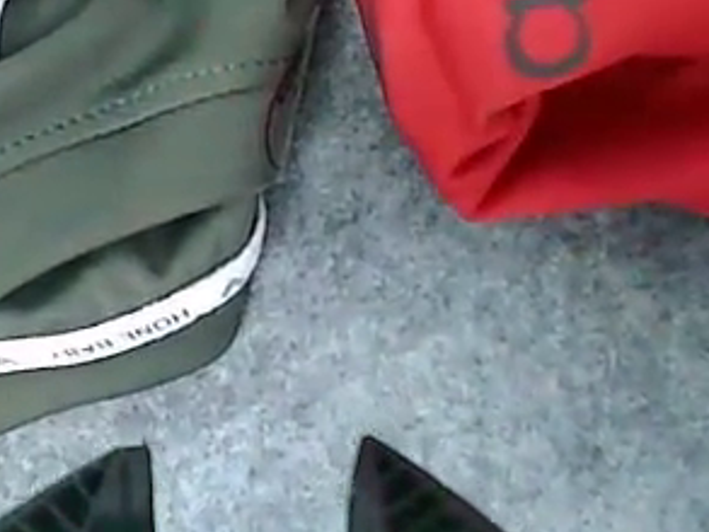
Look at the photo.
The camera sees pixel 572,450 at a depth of 21.4 cm.
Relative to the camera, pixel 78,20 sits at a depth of 19.1 cm.
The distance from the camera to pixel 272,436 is 21.5 cm.
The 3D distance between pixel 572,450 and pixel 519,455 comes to 1.0 cm.
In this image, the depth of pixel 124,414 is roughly 21.5 cm.
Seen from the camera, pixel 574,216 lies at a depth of 21.2 cm.
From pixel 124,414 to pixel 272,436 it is 3.0 cm.
